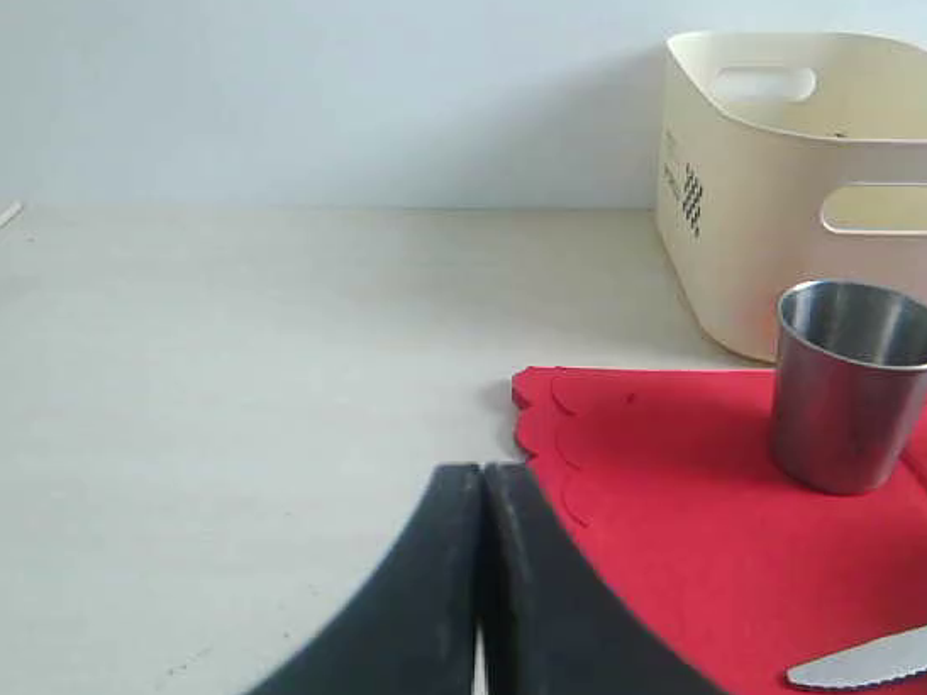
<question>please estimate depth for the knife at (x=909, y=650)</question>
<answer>31 cm</answer>
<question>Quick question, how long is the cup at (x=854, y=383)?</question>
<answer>10 cm</answer>
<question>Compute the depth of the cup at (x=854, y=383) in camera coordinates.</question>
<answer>36 cm</answer>
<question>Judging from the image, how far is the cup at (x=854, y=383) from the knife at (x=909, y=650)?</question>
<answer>10 cm</answer>
